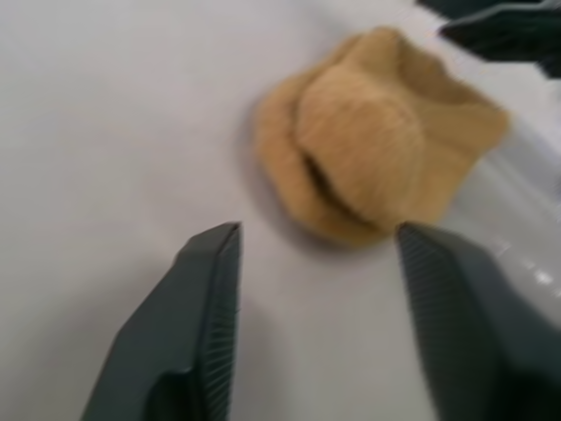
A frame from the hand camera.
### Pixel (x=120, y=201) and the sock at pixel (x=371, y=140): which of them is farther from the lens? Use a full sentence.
Of the two, pixel (x=120, y=201) and the sock at pixel (x=371, y=140), the farther is the sock at pixel (x=371, y=140).

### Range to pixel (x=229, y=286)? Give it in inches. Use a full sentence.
Along the camera's viewing axis, pixel (x=229, y=286) is 3.5 in out.

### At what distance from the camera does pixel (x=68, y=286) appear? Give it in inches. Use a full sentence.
From the lens, pixel (x=68, y=286) is about 3.9 in away.

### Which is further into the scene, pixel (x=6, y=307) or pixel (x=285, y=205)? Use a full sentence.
Ranking pixel (x=6, y=307) and pixel (x=285, y=205) by depth, the farther comes out as pixel (x=285, y=205).

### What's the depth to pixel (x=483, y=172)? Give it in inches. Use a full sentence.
The camera is separated from pixel (x=483, y=172) by 10.1 in.

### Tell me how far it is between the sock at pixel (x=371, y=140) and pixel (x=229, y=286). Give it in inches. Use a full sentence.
Measured point to point, the sock at pixel (x=371, y=140) and pixel (x=229, y=286) are 3.0 in apart.

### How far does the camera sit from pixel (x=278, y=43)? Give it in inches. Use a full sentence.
Along the camera's viewing axis, pixel (x=278, y=43) is 9.3 in out.

